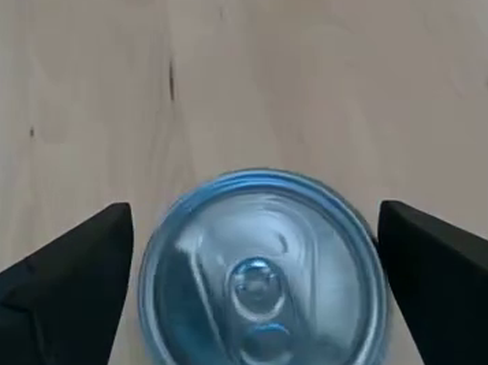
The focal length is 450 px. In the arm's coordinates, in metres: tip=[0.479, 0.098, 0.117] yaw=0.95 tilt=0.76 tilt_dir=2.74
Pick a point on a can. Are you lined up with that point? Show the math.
Can: pixel (257, 279)
Spot straight below the gripper: (255, 227)
Error right in the image ≈ 0.000 m
Error up in the image ≈ -0.012 m
Image right, in the arm's axes = (cos(yaw), sin(yaw)) = (cos(0.95), sin(0.95)) = (0.582, 0.813)
Image up, in the arm's axes = (-sin(yaw), cos(yaw)) = (-0.813, 0.582)
Move = error right · image right + error up · image up = 0.000 · (0.582, 0.813) + (-0.012) · (-0.813, 0.582) = (0.010, -0.007) m
Target = tip + move = (0.479, 0.098) + (0.010, -0.007) = (0.489, 0.091) m
Distance to move = √(0.010² + (-0.007)²) = 0.012 m
Lined up (within 0.02 m)? 0.012 < 0.02, so yes
